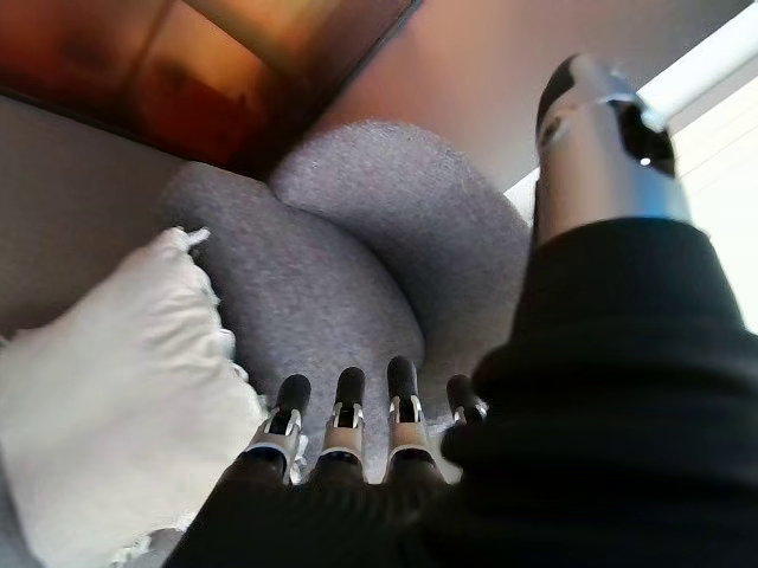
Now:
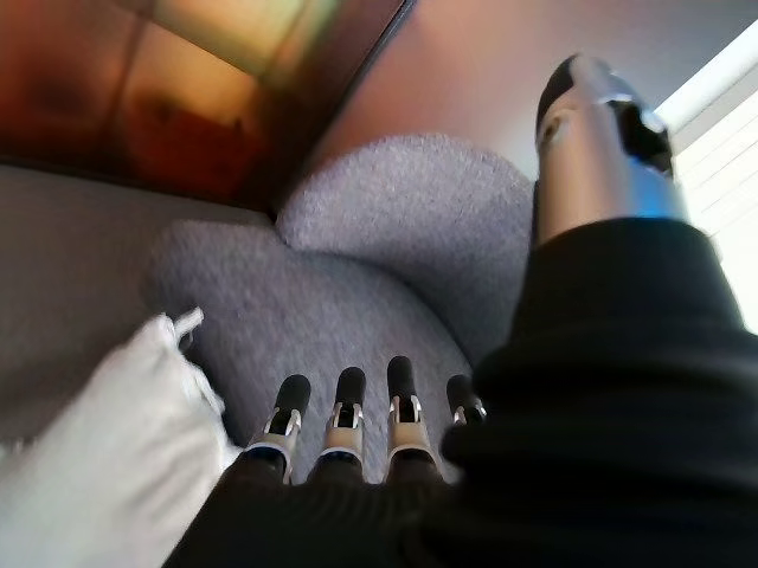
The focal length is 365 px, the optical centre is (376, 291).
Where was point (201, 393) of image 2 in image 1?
[204, 285]
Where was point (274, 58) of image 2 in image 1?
[280, 45]
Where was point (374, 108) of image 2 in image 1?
[365, 100]
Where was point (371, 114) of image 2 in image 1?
[362, 105]
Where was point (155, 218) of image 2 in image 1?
[159, 172]
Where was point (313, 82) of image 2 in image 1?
[313, 70]
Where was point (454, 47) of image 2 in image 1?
[438, 57]
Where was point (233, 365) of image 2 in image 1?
[229, 271]
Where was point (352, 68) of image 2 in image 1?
[349, 62]
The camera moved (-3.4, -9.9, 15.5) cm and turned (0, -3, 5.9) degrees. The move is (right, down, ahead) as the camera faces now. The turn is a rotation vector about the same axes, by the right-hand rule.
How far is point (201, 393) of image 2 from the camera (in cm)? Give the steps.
Match in image 1: (204, 285)
Lens distortion: small
Without the rotation = (204, 285) rotated by (0, 3, -5.9) degrees = (227, 301)
Disparity in y = 301 - 393 = -92 px
Pixels from centre = 301 - 291 = 10 px
Depth = (focal length * move down - pixels from centre * move ahead) / disparity = (365 * (-9.9) - 10 * 15.5) / (-92) = (-3613.5 - 155) / (-92) = -3768.5 / (-92) = 41.0 cm
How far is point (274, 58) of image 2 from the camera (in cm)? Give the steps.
Match in image 1: (280, 45)
Lens distortion: small
Without the rotation = (280, 45) rotated by (0, 3, -5.9) degrees = (276, 58)
Disparity in x = 276 - 274 = 2 px, too small to triangulate
Depth: about 99.7 cm
